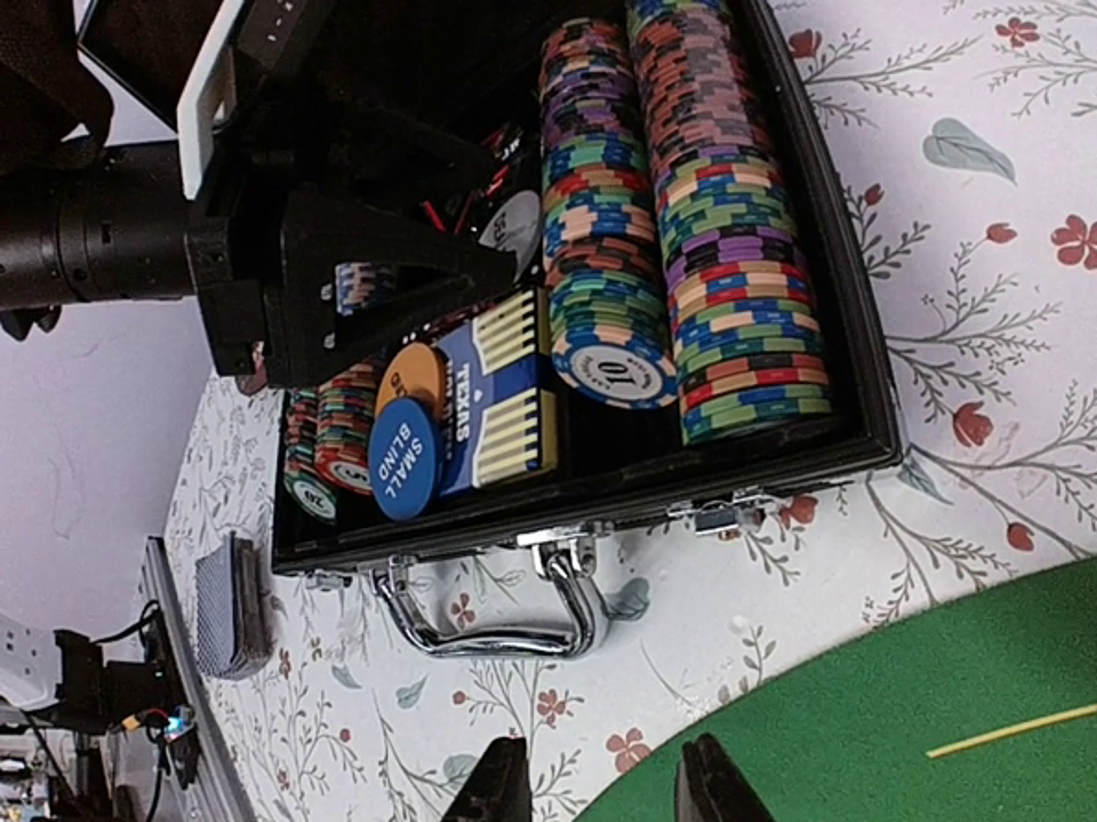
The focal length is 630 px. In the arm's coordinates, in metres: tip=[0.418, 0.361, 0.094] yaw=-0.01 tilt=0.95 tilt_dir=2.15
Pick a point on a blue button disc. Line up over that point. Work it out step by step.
Blue button disc: pixel (403, 442)
Going straight down, the gripper lands at: (788, 701)
Gap right in the image ~ -0.129 m
Gap up in the image ~ 0.092 m
Image right, in the arm's axes = (cos(yaw), sin(yaw)) = (cos(-0.01), sin(-0.01)) = (1.000, -0.010)
Image up, in the arm's axes = (-sin(yaw), cos(yaw)) = (0.010, 1.000)
Move = gap right * image right + gap up * image up = -0.129 * (1.000, -0.010) + 0.092 * (0.010, 1.000) = (-0.128, 0.093) m
New position = tip + move = (0.418, 0.361) + (-0.128, 0.093) = (0.290, 0.454) m
Length of the move = sqrt((-0.128)**2 + 0.093**2) = 0.158 m
Lined up before the move (within 0.02 m)? 0.158 >= 0.02, so no
